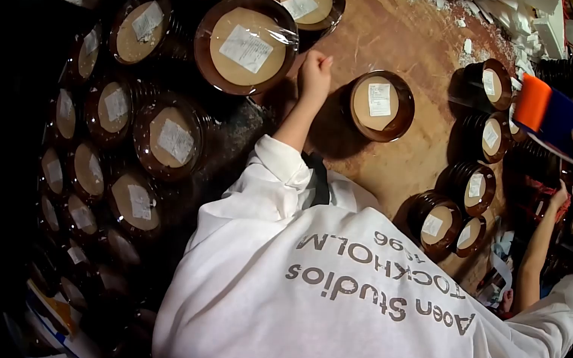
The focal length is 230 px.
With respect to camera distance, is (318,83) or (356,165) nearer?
(318,83)

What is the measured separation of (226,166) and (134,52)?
13.21 inches

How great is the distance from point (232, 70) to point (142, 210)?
0.321m

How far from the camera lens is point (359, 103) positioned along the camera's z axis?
434 millimetres

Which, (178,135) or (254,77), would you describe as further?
(178,135)

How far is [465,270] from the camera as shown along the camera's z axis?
2.335 feet

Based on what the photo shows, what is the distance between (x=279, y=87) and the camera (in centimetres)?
51.2

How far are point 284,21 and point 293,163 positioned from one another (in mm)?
204

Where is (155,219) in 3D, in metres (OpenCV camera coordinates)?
(-0.263, 0.082, 0.402)

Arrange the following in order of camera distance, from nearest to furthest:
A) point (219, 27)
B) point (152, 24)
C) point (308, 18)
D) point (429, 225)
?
point (219, 27) < point (152, 24) < point (308, 18) < point (429, 225)

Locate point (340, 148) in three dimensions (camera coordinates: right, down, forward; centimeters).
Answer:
(13.2, -7.6, 55.8)

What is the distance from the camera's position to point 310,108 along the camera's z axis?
1.195ft

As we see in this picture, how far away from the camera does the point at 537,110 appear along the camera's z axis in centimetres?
11.8

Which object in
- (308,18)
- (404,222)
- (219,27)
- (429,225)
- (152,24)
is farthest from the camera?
(404,222)

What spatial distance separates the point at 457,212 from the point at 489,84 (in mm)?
376

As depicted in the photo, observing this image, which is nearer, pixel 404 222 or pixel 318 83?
pixel 318 83

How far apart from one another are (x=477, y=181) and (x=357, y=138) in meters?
0.384

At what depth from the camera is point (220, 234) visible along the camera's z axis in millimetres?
210

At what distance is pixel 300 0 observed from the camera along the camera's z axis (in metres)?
0.370

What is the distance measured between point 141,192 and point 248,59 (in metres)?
0.315

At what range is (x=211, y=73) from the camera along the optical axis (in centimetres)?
29.2

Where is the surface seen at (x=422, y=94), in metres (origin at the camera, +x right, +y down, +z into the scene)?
(0.364, -0.227, 0.517)

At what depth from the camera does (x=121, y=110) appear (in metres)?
0.346
